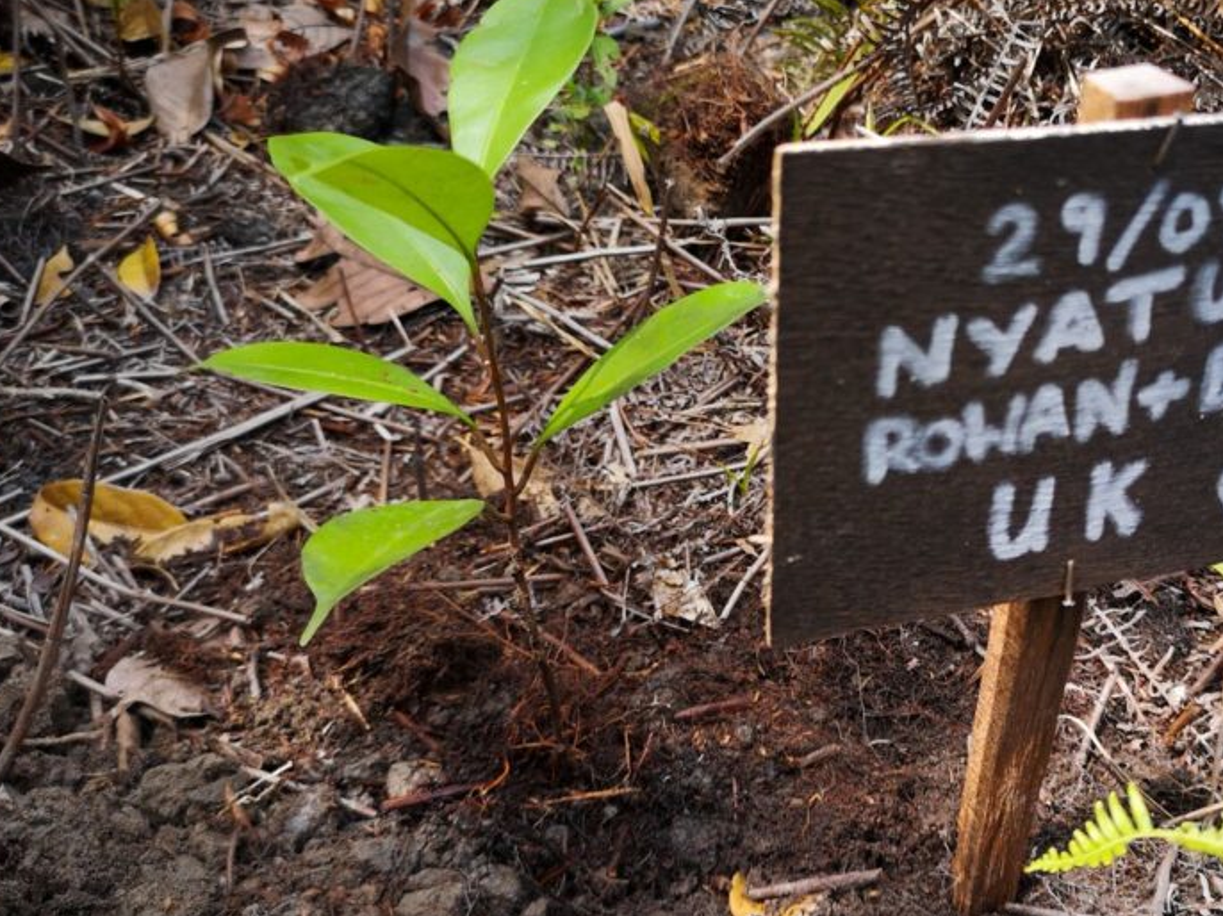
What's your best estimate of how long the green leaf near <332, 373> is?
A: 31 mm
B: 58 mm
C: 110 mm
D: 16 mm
C
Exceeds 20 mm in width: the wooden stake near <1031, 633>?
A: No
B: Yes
B
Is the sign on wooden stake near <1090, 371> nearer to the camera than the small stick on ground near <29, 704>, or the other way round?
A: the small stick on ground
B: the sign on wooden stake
B
